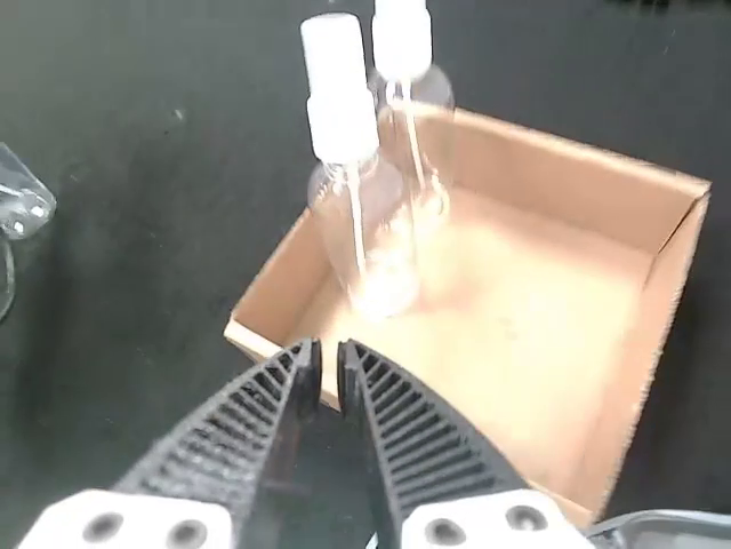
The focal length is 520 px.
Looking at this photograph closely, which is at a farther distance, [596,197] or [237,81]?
[237,81]

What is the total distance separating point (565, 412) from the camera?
0.764 ft

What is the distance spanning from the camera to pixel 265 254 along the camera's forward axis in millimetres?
291

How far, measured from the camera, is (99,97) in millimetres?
377

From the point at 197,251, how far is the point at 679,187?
0.798ft

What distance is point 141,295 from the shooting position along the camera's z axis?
29.6 centimetres

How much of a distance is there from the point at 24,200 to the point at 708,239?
405mm

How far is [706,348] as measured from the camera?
230 mm

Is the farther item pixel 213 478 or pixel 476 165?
pixel 476 165

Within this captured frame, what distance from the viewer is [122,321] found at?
29.0cm

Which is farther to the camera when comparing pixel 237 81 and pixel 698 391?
pixel 237 81

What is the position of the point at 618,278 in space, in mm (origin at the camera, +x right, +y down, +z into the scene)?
(126, 4, 253)

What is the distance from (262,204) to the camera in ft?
1.005

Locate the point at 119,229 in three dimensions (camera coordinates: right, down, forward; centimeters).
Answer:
(-14.7, -2.5, 32.0)

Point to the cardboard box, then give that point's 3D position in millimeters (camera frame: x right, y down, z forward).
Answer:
[594, 287], at (115, 9, 255)

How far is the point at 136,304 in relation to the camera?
0.963ft

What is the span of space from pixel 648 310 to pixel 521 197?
8.2 centimetres

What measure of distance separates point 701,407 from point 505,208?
127 mm
